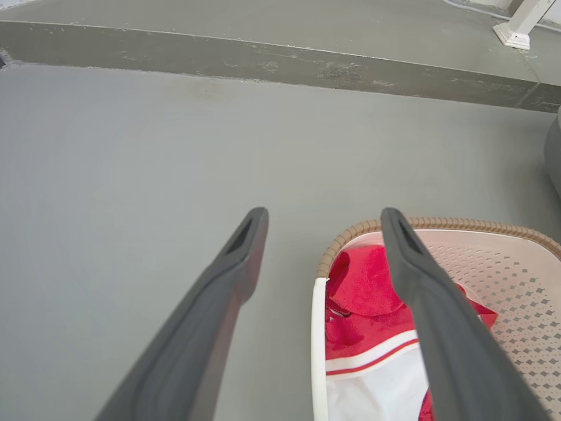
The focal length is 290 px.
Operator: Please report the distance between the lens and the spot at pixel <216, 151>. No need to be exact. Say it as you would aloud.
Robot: seventeen inches
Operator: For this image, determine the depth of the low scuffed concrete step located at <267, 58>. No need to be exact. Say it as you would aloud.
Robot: nineteen inches
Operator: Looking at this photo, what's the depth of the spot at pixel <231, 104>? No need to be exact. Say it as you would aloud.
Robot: nineteen inches
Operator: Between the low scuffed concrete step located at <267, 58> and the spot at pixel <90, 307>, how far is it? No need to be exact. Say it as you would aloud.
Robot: seventeen inches
